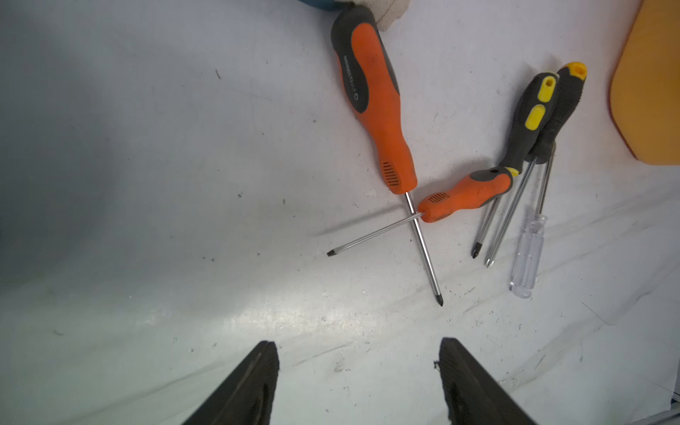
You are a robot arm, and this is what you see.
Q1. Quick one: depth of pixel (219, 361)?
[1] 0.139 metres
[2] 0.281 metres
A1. [1]

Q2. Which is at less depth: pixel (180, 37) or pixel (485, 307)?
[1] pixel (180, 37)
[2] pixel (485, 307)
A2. [1]

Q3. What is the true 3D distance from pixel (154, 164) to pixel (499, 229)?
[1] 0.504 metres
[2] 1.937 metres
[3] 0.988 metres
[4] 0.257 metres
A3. [4]

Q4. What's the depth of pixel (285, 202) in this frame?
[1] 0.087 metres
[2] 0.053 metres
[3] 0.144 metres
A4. [3]

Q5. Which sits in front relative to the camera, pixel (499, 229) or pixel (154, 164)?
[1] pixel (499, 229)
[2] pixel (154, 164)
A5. [2]

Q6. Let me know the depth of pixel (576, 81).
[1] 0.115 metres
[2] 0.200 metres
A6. [2]

